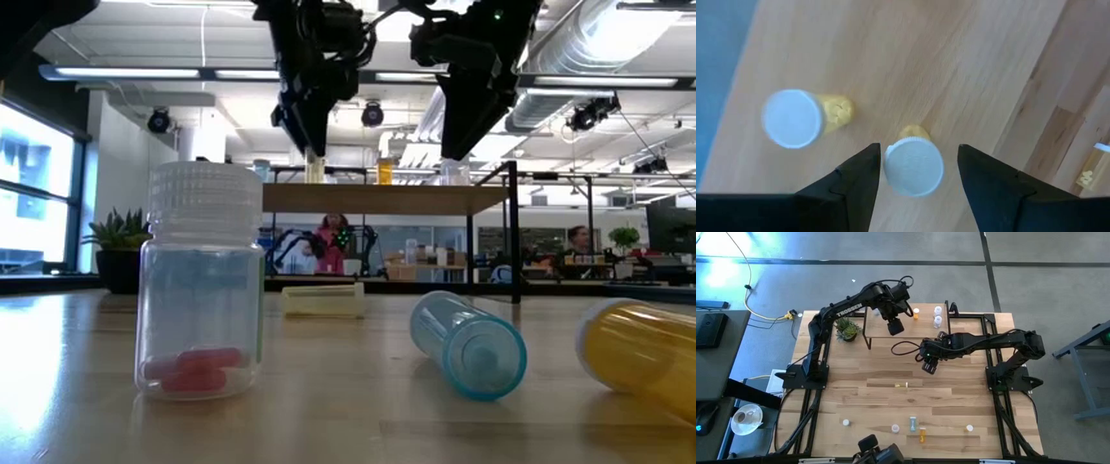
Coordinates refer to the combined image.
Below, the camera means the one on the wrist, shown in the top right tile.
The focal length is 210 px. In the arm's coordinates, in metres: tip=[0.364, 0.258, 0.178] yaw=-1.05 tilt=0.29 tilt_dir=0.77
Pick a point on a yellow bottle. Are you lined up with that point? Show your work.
Yellow bottle: pixel (912, 163)
Going straight down, the gripper lands at: (924, 153)
Gap right in the image ≈ -0.005 m
Gap up in the image ≈ 0.001 m
Image right, in the arm's axes = (cos(yaw), sin(yaw)) = (cos(-1.05), sin(-1.05)) = (0.498, -0.867)
Image up, in the arm's axes = (-sin(yaw), cos(yaw)) = (0.867, 0.498)
Move = gap right * image right + gap up * image up = -0.005 * (0.498, -0.867) + 0.001 * (0.867, 0.498) = (-0.002, 0.005) m
Goal = tip + move = (0.364, 0.258) + (-0.002, 0.005) = (0.362, 0.263) m
Length of the move = sqrt((-0.002)^2 + 0.005^2) = 0.005 m
Lined up (within 0.02 m)? 0.005 < 0.02, so yes
